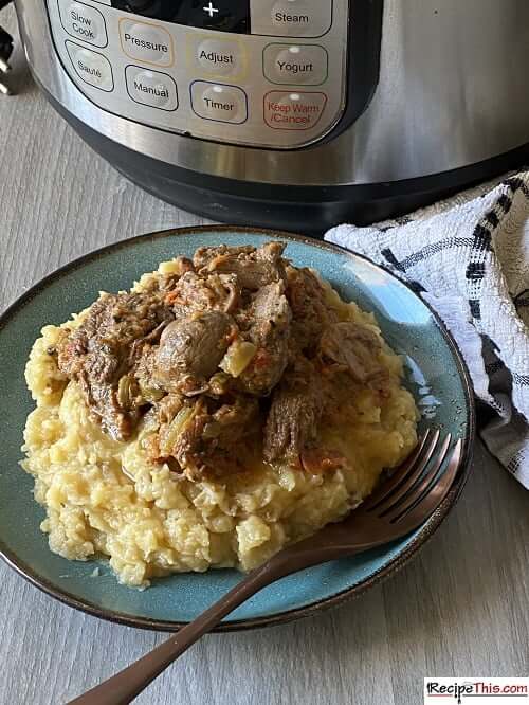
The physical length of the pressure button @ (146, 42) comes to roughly three centimetres.
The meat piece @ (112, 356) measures four centimetres across.
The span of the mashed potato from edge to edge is sixteen centimetres.
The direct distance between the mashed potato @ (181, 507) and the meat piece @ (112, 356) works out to seven centimetres.
